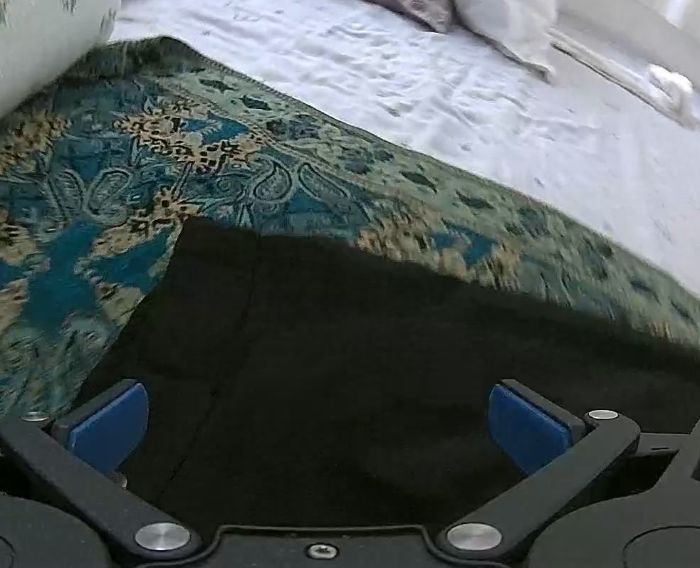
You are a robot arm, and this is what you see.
pixel of the teal patterned blanket: 54,262
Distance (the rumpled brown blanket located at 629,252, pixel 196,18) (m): Rumpled brown blanket not visible.
greater camera distance (pixel 386,272, pixel 421,474): pixel 386,272
which nearer pixel 301,203 or pixel 46,282: pixel 46,282
